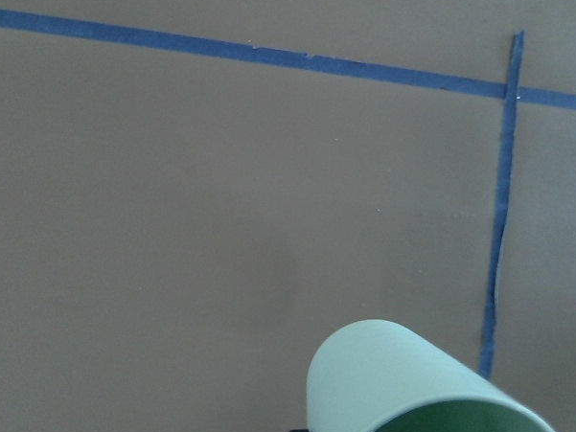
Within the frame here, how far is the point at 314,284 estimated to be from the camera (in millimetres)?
268

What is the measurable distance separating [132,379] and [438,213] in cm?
20.8

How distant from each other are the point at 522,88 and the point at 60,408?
1.118ft

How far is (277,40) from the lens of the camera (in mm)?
264

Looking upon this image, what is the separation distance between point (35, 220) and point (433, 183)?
0.234m

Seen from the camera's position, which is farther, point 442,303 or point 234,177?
point 442,303

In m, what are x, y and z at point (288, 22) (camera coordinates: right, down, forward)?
(0.000, -0.115, 0.265)

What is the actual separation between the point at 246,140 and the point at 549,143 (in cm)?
19.9

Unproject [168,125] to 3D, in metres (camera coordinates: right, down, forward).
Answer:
(-0.069, -0.052, 0.254)

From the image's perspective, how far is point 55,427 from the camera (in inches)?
9.63

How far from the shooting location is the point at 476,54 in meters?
0.285

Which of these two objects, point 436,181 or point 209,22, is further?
point 436,181

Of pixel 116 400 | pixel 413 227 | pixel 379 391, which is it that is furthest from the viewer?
pixel 413 227

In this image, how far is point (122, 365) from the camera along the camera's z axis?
25.0 centimetres

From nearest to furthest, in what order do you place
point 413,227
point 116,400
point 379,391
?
point 379,391
point 116,400
point 413,227

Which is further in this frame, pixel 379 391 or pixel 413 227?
pixel 413 227

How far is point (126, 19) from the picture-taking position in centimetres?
25.0

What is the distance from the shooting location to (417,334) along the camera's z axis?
27.8 centimetres

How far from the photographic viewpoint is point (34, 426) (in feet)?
0.797

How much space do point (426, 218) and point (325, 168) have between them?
0.235 feet

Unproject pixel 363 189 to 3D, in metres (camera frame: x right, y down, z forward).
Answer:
(0.046, -0.016, 0.273)

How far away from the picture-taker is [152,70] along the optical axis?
253 millimetres

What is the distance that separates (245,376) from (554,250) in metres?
0.215
